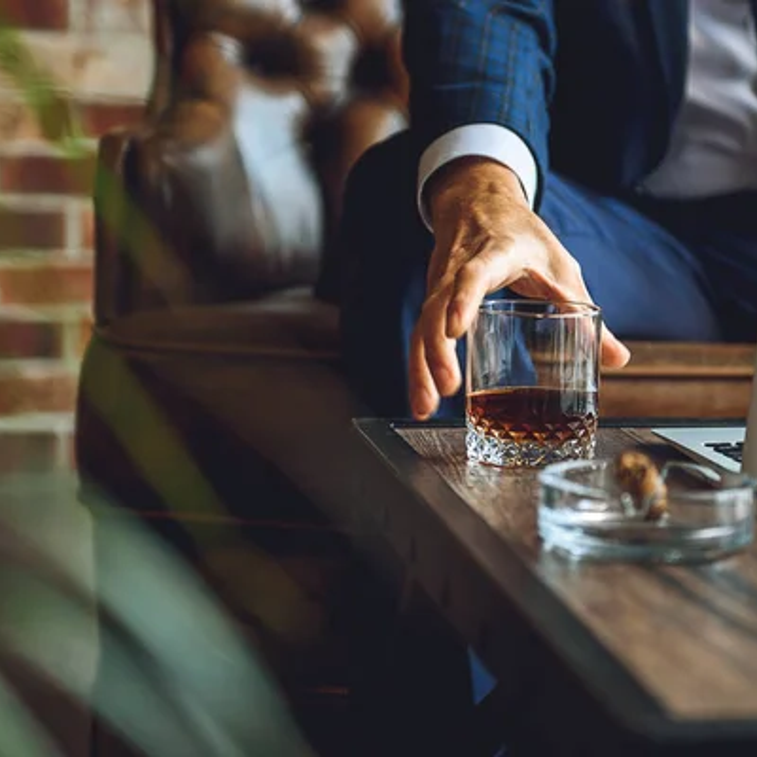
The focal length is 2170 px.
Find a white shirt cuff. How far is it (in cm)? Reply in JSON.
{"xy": [477, 146], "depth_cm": 167.4}
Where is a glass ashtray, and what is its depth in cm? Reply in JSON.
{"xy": [640, 527], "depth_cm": 112.2}
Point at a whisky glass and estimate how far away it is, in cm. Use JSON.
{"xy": [532, 383], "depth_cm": 131.5}
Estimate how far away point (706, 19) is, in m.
2.055
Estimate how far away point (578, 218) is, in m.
1.831
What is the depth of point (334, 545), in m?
1.909
